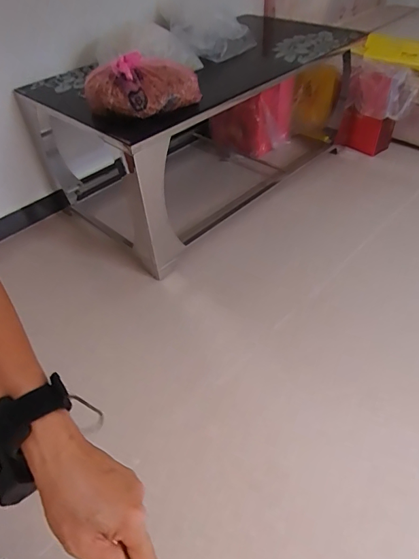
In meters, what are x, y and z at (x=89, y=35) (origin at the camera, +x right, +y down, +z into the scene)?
(-0.447, -0.910, 1.446)

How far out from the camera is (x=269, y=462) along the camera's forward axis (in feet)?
3.169

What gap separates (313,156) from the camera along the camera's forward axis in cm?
190.9

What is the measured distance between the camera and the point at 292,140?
1939mm

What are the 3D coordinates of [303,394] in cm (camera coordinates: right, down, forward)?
(26.4, 32.3, 108.7)

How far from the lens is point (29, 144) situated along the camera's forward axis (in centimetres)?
155.4

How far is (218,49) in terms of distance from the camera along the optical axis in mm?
1357

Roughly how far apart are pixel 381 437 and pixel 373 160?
1.238 meters

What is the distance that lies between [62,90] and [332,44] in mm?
975

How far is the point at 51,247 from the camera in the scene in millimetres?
1562

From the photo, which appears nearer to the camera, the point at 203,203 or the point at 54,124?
the point at 54,124

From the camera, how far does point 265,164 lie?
1.740 metres

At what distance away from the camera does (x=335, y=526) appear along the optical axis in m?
0.855

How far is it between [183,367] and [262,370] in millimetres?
241

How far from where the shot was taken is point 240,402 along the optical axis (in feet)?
3.575

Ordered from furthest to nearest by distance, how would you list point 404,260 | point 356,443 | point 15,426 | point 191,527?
point 404,260, point 356,443, point 191,527, point 15,426

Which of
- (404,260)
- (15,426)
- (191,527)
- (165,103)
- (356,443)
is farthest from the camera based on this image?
(404,260)

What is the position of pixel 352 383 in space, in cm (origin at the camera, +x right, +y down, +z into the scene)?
(40.7, 29.6, 110.9)

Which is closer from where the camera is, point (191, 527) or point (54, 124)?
point (191, 527)

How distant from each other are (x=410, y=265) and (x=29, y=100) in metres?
1.702

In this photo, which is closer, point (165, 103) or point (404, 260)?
point (165, 103)

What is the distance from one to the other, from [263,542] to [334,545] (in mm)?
152

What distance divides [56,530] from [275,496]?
2.502 ft
